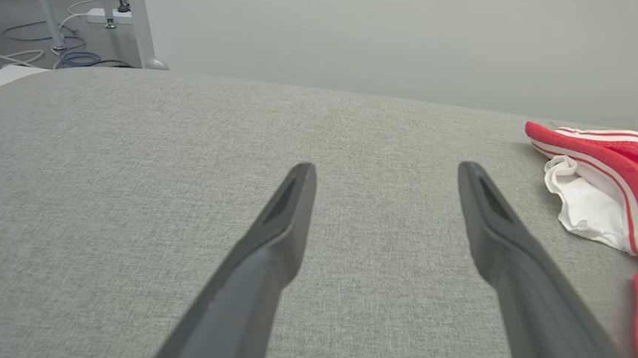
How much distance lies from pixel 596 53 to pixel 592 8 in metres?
0.083

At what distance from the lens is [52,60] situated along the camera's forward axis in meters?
1.219

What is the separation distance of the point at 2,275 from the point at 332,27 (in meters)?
0.533

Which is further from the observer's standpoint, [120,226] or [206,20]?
[206,20]

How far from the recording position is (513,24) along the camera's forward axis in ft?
1.778

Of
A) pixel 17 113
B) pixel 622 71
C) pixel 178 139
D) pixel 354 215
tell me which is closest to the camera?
pixel 354 215

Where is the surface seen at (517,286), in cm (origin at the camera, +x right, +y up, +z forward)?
(3.8, -2.1, 6.6)

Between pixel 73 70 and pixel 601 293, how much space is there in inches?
21.81

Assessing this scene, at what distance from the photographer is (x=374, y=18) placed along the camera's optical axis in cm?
58.3

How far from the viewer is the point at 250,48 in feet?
2.169

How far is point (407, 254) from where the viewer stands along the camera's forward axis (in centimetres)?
23.6

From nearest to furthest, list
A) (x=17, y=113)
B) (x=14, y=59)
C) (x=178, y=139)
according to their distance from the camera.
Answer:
(x=178, y=139), (x=17, y=113), (x=14, y=59)

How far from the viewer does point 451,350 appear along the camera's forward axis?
0.630 ft

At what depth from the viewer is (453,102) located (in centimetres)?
65.2

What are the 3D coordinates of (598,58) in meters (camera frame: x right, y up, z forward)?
(0.483, 0.208, 0.548)

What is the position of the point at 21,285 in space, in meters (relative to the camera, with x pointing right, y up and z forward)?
(-0.156, -0.056, 0.215)

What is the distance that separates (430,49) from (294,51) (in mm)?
241

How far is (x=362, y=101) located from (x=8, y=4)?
187.7 cm

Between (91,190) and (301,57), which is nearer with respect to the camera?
(91,190)

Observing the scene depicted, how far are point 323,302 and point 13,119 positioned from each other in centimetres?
32.3

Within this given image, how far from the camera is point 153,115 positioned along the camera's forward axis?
350 mm

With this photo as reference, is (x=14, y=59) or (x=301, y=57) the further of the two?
(x=14, y=59)

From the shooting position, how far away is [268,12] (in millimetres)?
612
